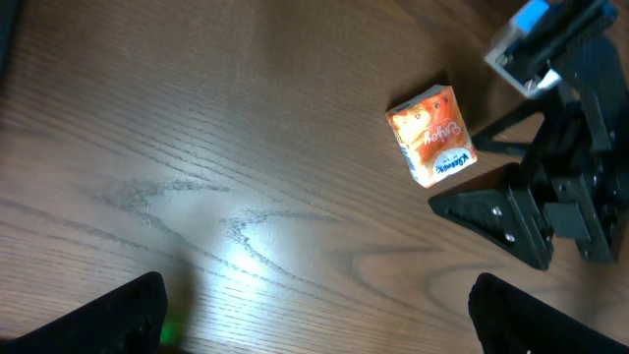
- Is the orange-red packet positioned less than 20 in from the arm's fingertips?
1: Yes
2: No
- 1
